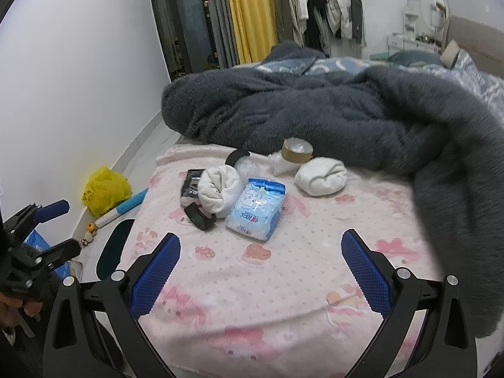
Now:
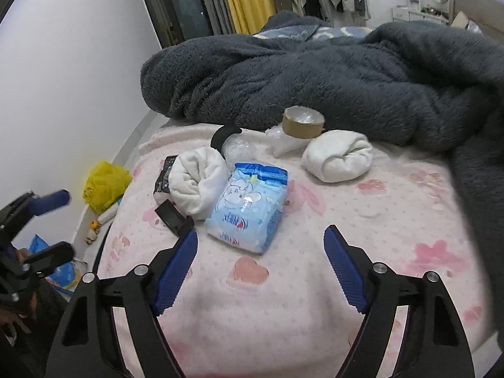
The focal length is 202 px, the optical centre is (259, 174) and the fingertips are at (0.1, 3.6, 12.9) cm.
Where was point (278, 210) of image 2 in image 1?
[278, 211]
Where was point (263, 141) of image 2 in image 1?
[265, 163]
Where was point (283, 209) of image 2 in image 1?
[281, 211]
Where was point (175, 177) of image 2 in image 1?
[203, 185]
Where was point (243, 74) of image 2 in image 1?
[251, 107]
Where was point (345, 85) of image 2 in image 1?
[330, 123]
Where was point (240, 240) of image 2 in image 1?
[252, 230]
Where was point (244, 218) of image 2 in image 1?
[255, 215]
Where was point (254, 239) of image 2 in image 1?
[262, 229]
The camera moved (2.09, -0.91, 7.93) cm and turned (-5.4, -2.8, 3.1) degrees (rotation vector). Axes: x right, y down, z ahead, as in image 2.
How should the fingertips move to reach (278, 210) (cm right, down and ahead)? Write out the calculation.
In image 1: (278, 211)
Lens distortion: small
Without the rotation = (278, 211) rotated by (5.4, 2.8, -3.1) degrees = (289, 190)
Parallax in y = 190 - 210 = -20 px
Pixels from centre = 190 - 174 = 16 px
Depth = (focal length * move down - pixels from centre * move ahead) / parallax = (202 * (-0.91) - 16 * 7.93) / (-20) = (-183.82 - 126.88) / (-20) = -310.7 / (-20) = 15.5 cm
Right of the camera = (x - centre x) * depth / focal length = (278 - 259) * 15.5 / 202 = 1.5 cm
Down from the camera = (y - centre y) * depth / focal length = (210 - 174) * 15.5 / 202 = 2.8 cm
Offset = (right, down, depth) - fingertips = (1.5, 2.8, 15.5) - (0.1, 3.6, 12.9) = (1.4, -0.8, 2.6) cm
Between the fingers? no
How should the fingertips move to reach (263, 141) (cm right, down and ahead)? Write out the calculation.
In image 1: (265, 163)
Lens distortion: small
Without the rotation = (265, 163) rotated by (5.4, 2.8, -3.1) degrees = (274, 143)
Parallax in x = 274 - 263 = 11 px
Pixels from centre = 274 - 259 = 15 px
Depth = (focal length * move right - pixels from centre * move ahead) / parallax = (202 * 2.09 - 15 * 7.93) / 11 = (422.18 - 118.95) / 11 = 303.23 / 11 = 27.6 cm
Right of the camera = (x - centre x) * depth / focal length = (263 - 259) * 27.6 / 202 = 0.5 cm
Down from the camera = (y - centre y) * depth / focal length = (141 - 174) * 27.6 / 202 = -4.5 cm
Offset = (right, down, depth) - fingertips = (0.5, -4.5, 27.6) - (0.1, 3.6, 12.9) = (0.4, -8.1, 14.7) cm
Between the fingers? no
